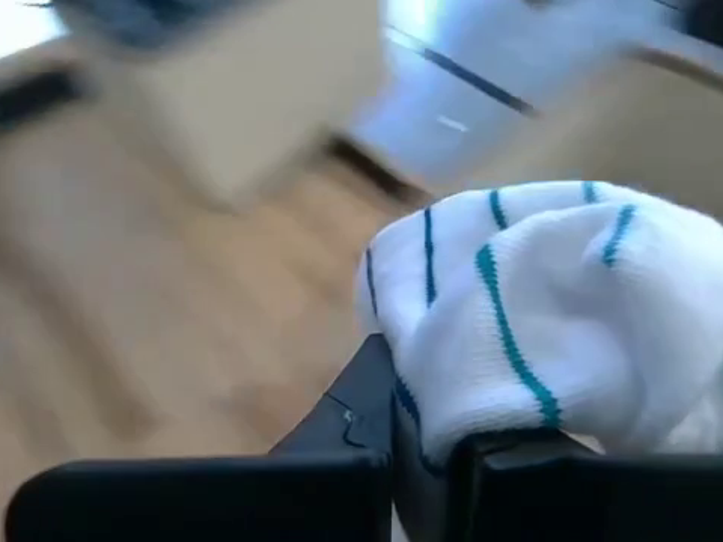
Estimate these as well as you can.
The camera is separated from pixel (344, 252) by 52 cm.
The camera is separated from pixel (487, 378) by 7 cm.
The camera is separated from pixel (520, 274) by 8 cm.
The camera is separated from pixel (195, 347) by 46 cm.
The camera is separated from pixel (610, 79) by 30 cm.
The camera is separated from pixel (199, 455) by 40 cm.
